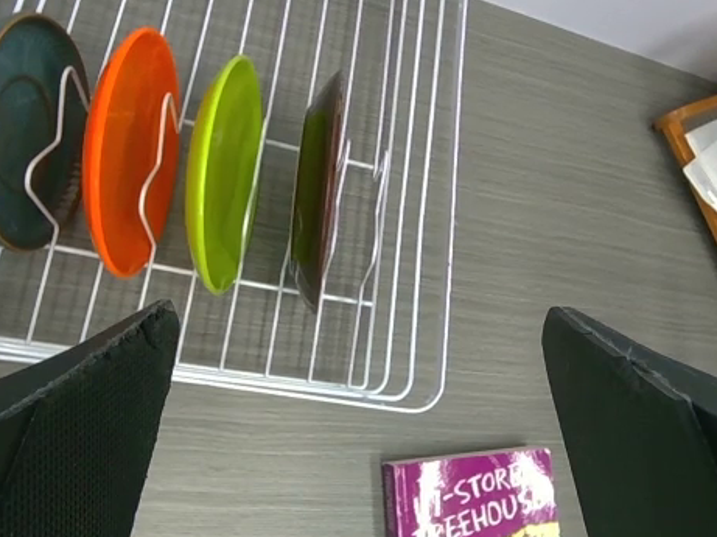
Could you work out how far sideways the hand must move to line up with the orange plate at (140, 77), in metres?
0.138 metres left
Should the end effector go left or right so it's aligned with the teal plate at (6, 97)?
left
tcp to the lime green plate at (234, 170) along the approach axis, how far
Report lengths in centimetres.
20.8 centimetres
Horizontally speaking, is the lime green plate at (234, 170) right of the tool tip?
no
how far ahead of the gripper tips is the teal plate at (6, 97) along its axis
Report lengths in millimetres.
197 millimetres
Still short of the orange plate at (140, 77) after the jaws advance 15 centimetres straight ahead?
yes
